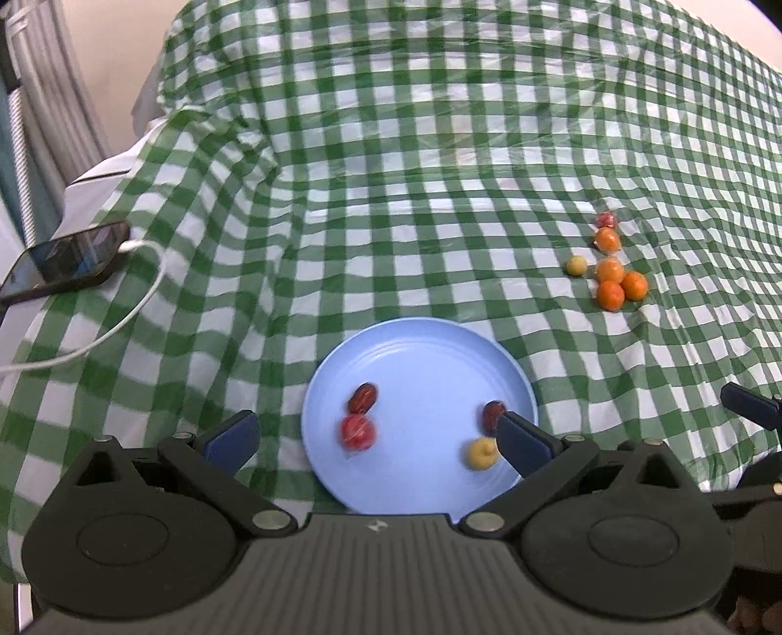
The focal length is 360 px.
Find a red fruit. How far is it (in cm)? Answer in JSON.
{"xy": [359, 433], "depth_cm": 28.3}
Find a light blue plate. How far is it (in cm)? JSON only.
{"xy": [435, 373], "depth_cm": 33.7}
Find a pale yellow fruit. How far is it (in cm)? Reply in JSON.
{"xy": [482, 453], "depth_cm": 27.0}
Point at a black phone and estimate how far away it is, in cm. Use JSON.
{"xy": [77, 261], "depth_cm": 22.9}
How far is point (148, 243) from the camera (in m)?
0.250
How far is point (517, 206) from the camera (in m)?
0.504
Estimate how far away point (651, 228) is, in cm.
44.5
